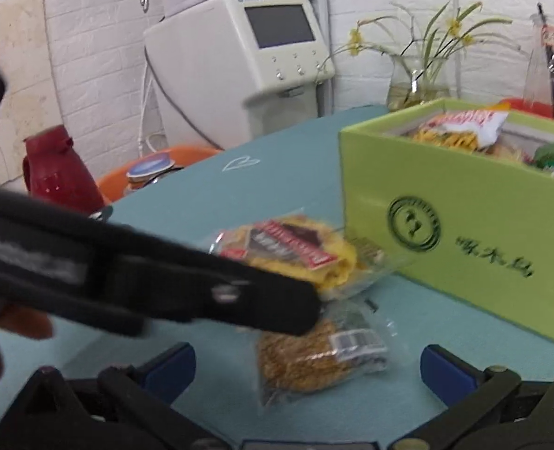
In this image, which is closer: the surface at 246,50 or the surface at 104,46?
the surface at 246,50

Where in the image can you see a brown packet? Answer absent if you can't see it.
314,363

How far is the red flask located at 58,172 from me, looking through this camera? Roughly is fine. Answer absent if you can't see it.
48 centimetres

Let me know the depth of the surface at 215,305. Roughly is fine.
8 centimetres

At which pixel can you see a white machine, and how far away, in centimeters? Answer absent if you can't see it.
245,46, 58 centimetres

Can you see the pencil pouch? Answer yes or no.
no

